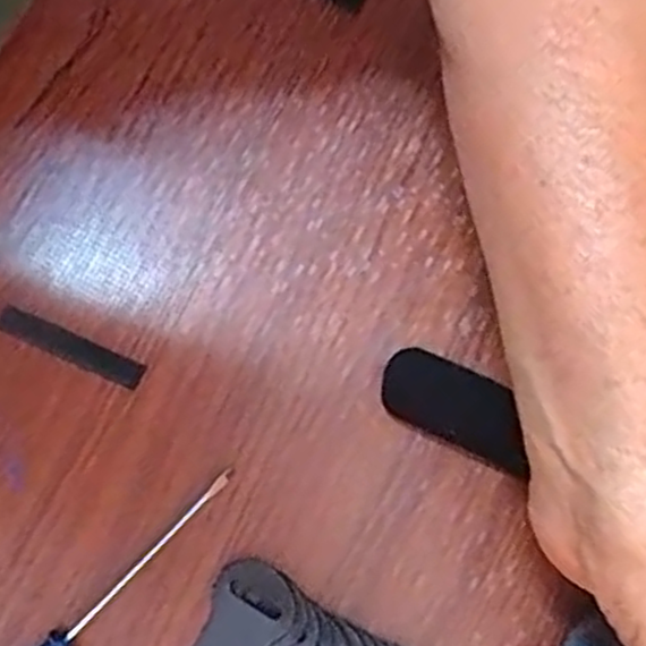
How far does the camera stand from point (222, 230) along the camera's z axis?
30.2 cm

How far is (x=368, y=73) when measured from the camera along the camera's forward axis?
32.6 cm

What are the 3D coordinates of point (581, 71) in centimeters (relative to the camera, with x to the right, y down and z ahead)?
(6.7, -6.5, 22.8)

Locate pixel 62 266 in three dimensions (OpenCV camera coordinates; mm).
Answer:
(-93, -20, 293)

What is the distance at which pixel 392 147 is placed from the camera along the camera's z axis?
0.317 metres

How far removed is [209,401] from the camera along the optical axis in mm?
287

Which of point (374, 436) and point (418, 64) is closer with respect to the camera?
point (374, 436)

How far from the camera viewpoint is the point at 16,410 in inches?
11.00

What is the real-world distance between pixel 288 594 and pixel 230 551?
0.025 meters

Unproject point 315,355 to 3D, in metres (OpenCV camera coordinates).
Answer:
(-0.003, 0.012, 0.295)

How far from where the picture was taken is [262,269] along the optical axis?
300 millimetres

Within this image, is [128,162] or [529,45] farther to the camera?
[128,162]

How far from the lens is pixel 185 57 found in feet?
1.047

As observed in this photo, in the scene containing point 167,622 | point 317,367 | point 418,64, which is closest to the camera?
point 167,622

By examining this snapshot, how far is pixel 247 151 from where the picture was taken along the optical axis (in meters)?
0.311

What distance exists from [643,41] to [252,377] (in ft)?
0.508

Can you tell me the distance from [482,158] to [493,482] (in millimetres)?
110

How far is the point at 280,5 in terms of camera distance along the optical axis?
1.077ft

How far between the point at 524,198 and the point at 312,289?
0.089 m

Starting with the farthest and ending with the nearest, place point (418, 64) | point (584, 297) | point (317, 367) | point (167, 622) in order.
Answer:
point (418, 64), point (317, 367), point (167, 622), point (584, 297)

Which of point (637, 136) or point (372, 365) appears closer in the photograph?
point (637, 136)

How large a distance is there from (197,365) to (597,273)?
13.6 cm

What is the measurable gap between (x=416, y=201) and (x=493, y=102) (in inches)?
2.95
